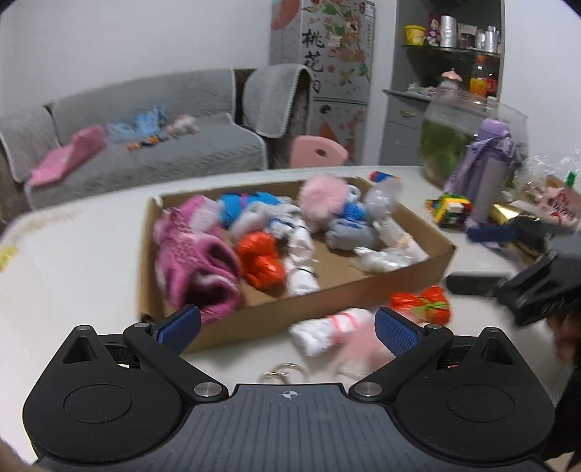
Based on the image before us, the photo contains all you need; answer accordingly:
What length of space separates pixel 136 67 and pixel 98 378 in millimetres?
1858

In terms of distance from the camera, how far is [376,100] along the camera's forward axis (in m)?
1.40

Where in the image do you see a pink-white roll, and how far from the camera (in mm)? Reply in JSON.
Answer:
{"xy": [327, 327], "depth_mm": 197}

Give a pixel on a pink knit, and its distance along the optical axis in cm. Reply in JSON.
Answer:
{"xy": [196, 254], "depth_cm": 19.8}

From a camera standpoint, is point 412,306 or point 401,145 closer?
point 412,306

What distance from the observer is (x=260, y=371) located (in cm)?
20.1

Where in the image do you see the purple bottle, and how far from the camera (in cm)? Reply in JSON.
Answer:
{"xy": [490, 171], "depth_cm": 36.3}

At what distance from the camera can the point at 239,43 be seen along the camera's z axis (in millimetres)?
1392

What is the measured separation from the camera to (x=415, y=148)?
49.33 inches

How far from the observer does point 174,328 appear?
10.8cm

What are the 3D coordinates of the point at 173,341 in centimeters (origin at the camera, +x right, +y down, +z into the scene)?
(-5.0, 4.0, 10.5)

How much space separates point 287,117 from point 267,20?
1.00 m

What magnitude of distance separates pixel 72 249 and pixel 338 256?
38.4 centimetres

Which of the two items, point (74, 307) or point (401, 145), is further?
point (401, 145)

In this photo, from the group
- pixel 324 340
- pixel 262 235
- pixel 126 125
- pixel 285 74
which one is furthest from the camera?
pixel 126 125

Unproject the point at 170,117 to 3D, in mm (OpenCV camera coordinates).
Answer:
(-698, -759, 1346)

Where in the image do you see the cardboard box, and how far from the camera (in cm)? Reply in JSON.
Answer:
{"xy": [407, 271], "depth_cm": 25.3}

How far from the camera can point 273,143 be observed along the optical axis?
3.869ft

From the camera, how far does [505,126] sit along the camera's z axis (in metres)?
0.33

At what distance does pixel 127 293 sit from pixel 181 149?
0.98m

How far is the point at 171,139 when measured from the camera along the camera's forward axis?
1.15 m
